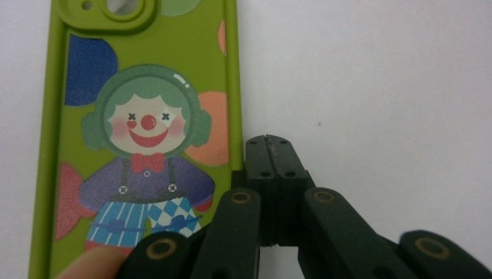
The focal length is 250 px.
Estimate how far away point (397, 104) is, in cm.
12.8
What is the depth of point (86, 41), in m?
0.105
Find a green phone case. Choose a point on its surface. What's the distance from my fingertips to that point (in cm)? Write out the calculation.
Where the fingertips would meet: pixel (267, 156), depth ≈ 11.4 cm
Green phone case: pixel (140, 154), depth ≈ 10.2 cm
Ahead = object depth - fingertip depth = 10.2 - 11.4 = -1.2 cm
Right of the fingertips ≈ -5.2 cm
Down from the fingertips ≈ -0.2 cm
Straight-line distance = √(ahead² + right² + down²) = √((-1.2)² + (-5.2)² + (-0.2)²) = 5.3 cm
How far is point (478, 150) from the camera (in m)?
0.129
